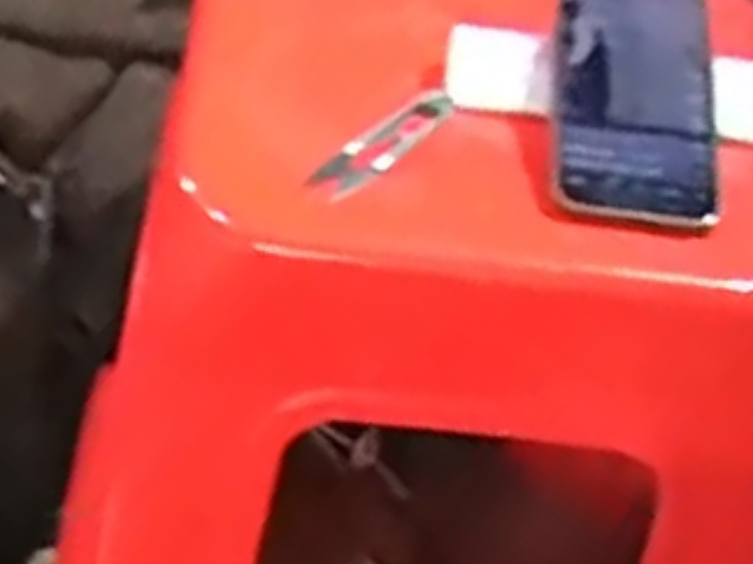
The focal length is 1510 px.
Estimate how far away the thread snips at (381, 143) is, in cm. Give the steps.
Edge pixels: (311, 187), (450, 98)
Real span ≈ 7.5 cm
Span in the image = sqrt((450 - 311)^2 + (187 - 98)^2) = 165 px
Depth = focal length * real span / span in the image = 1510 * 7.5 / 165 = 68.6 cm
